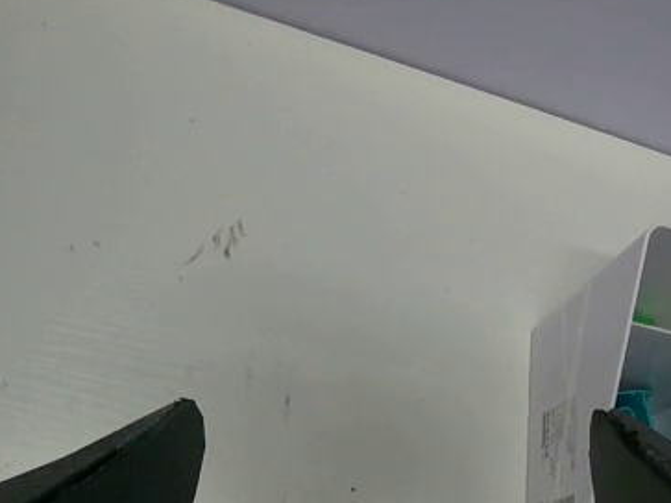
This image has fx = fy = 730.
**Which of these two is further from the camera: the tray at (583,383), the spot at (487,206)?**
the spot at (487,206)

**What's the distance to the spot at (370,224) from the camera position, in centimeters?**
46.9 cm

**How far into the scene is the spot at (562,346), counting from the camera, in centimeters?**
40.9 cm

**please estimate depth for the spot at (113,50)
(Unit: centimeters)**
48.4 cm

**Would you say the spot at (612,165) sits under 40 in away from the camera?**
yes

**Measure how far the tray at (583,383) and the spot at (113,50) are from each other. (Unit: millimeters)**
350 mm

